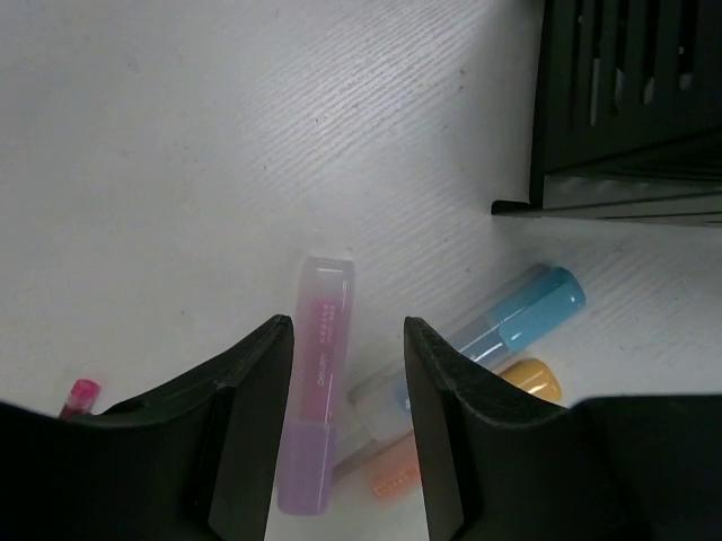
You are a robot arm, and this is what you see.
the point at x=228, y=362 distance from lens (centimetres): 10
farther target (the point at x=623, y=416, the point at x=320, y=475): point at x=320, y=475
spatial distance the point at x=228, y=362 to the point at x=517, y=64 (centimetres): 18
range the point at x=160, y=292 to the point at x=623, y=416 (centimetres): 20
depth of the point at x=360, y=398 (centimetres): 21
Euclidean distance the point at x=360, y=398 to the point at x=0, y=148 (centimetres): 19
